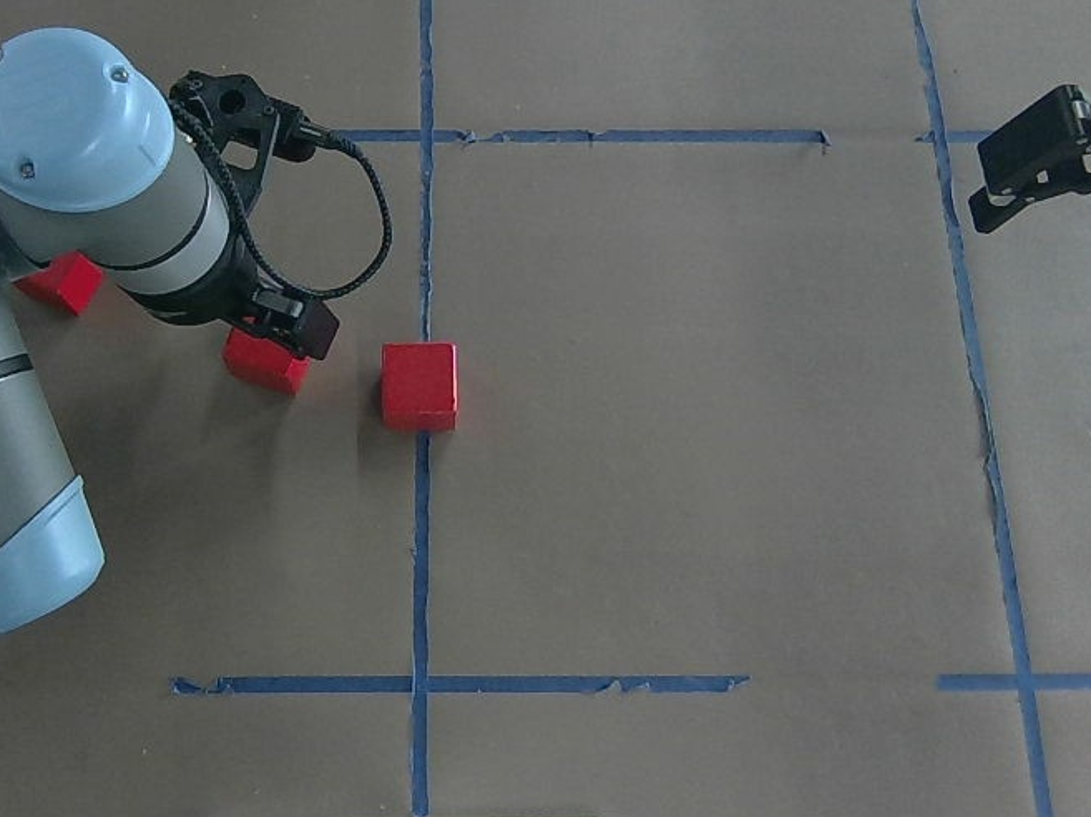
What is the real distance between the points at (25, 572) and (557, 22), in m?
0.610
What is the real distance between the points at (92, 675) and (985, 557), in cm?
60.2
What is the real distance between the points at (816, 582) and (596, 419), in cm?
18.1
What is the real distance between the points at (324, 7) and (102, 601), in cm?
48.1
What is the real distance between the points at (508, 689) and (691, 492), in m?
0.181
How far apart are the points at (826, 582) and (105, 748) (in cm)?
48.4
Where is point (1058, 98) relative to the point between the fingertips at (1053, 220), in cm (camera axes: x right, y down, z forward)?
-4.8, -5.1, -9.7
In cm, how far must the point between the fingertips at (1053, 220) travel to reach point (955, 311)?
23.6
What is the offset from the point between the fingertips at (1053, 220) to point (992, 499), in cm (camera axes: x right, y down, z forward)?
4.7, 18.4, 17.2
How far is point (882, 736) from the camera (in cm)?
74.9
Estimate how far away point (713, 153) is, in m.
0.893
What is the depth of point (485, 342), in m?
0.840
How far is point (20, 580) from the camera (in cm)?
49.7
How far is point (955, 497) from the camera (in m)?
0.800
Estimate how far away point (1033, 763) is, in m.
0.741
